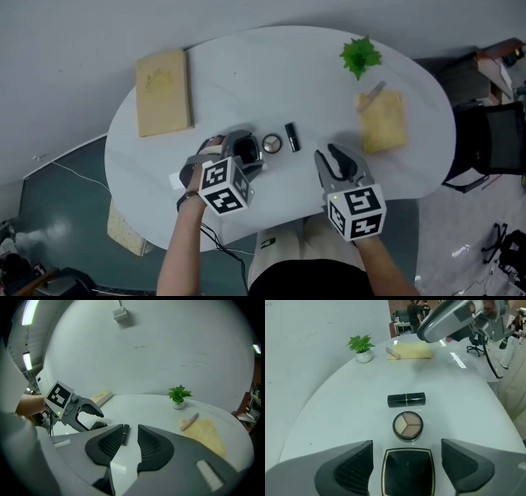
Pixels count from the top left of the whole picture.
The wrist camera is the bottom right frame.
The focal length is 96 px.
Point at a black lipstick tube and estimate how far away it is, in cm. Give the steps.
Location: (406, 400)
Edges: (387, 401), (424, 398)
Size in pixels = sqrt((424 - 387)^2 + (401 - 398)^2) = 37 px
Real size ≈ 7.2 cm
Depth = focal length * real size / size in pixels = 96 * 7.2 / 37 = 18.7 cm
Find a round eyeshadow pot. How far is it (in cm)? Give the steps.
Location: (408, 425)
Edges: (393, 425), (422, 425)
Size in pixels = 422 - 393 = 29 px
Real size ≈ 4.7 cm
Depth = focal length * real size / size in pixels = 96 * 4.7 / 29 = 15.6 cm
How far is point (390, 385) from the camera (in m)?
0.240
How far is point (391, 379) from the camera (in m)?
0.257
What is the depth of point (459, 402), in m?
0.190
